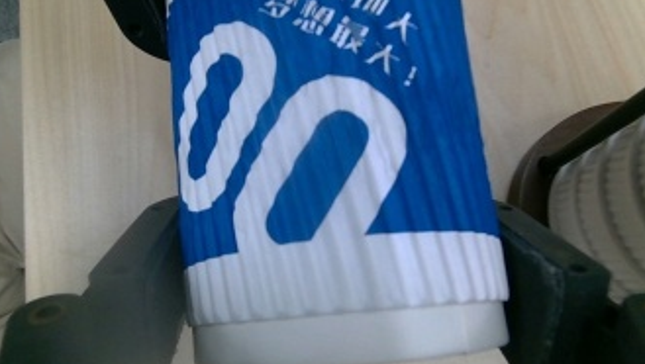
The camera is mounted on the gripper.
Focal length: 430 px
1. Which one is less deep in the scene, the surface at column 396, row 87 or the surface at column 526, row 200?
The surface at column 396, row 87
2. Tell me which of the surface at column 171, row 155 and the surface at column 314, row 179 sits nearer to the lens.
The surface at column 314, row 179
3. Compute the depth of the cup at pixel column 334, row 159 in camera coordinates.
6.6 centimeters
